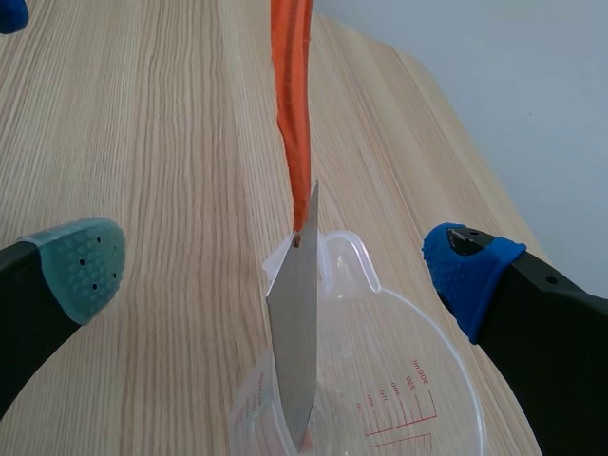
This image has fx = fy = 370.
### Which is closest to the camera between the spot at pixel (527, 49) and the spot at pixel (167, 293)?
The spot at pixel (167, 293).

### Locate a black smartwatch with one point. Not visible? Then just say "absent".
absent

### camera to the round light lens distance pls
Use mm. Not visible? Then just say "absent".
absent

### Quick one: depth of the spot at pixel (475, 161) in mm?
530 mm.

